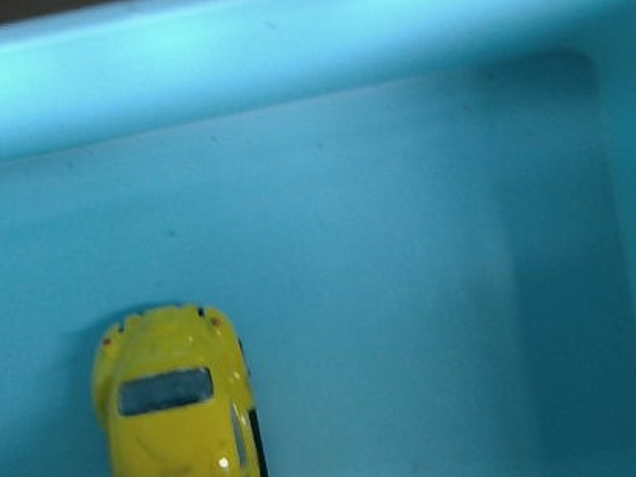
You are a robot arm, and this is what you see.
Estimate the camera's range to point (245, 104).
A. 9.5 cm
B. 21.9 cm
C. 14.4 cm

B

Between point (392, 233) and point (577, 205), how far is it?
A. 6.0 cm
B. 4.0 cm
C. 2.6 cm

A

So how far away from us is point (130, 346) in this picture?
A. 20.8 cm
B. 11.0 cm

A

